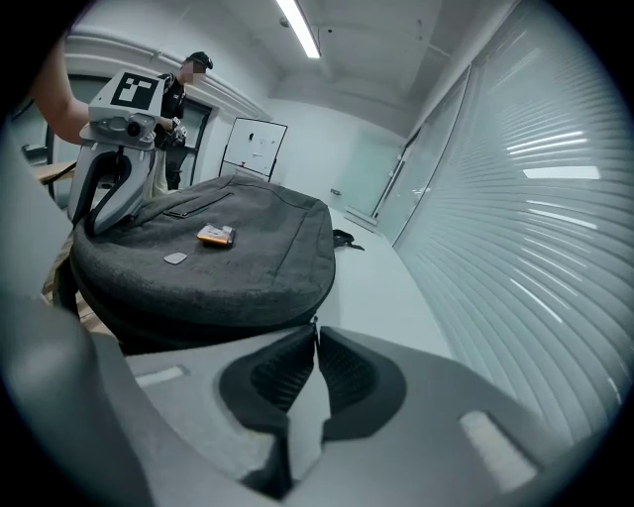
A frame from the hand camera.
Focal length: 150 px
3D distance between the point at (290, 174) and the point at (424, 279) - 319 cm
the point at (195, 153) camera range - 217 cm
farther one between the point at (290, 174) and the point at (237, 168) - the point at (290, 174)
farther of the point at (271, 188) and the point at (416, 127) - the point at (416, 127)
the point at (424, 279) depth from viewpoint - 43 cm
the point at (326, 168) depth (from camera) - 273 cm
